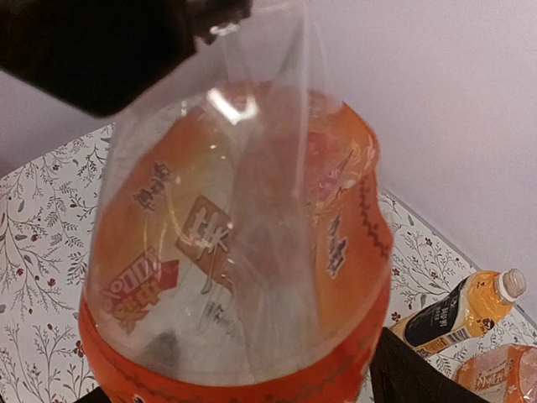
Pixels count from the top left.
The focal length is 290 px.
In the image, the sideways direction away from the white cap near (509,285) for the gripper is left.
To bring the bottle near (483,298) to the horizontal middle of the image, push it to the left.
